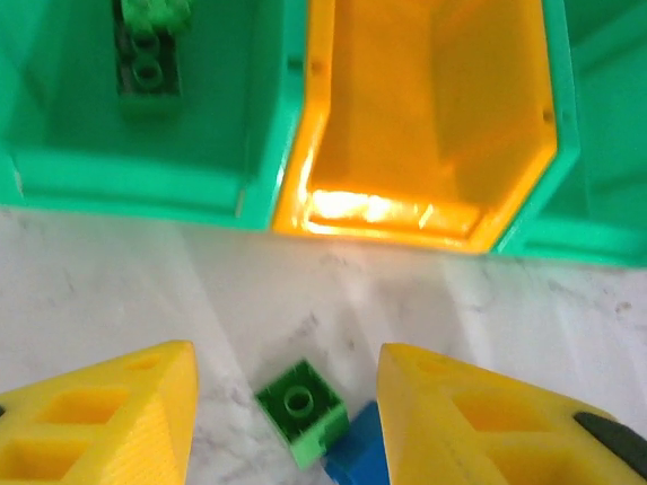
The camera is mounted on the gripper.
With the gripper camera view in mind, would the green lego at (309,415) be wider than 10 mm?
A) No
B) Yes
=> B) Yes
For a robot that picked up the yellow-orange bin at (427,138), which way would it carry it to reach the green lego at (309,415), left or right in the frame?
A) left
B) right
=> A) left
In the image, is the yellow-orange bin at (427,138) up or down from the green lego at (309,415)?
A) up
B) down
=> A) up
